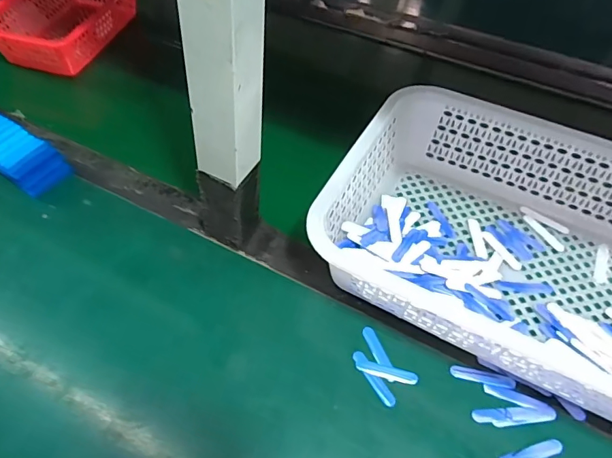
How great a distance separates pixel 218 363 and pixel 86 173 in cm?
27.4

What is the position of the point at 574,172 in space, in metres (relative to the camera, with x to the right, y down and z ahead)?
(0.266, -0.055, 0.496)

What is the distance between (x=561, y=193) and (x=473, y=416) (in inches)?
10.35

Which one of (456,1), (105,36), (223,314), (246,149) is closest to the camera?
(246,149)

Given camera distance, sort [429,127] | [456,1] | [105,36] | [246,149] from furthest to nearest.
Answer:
[456,1], [105,36], [429,127], [246,149]

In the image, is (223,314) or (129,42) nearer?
(223,314)

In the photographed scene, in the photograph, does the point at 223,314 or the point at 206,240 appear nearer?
the point at 223,314

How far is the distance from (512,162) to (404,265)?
176mm

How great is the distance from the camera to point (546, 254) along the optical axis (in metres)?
0.486

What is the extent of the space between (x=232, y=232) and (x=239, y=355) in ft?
0.374

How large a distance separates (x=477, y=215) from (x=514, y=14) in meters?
0.793

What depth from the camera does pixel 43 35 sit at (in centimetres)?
68.6

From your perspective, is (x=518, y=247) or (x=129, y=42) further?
(x=129, y=42)

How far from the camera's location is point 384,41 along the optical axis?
717mm

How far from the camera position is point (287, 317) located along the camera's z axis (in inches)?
16.30

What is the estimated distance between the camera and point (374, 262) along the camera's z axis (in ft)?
1.439

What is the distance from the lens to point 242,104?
327 millimetres

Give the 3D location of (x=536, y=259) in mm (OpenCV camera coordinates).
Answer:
(226, 32, 481)

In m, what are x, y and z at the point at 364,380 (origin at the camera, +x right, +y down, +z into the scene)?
(0.048, 0.128, 0.383)

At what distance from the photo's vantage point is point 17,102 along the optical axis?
681 mm

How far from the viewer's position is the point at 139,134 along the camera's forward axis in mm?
760

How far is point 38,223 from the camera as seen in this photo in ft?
1.474

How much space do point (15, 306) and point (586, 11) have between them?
1171 mm
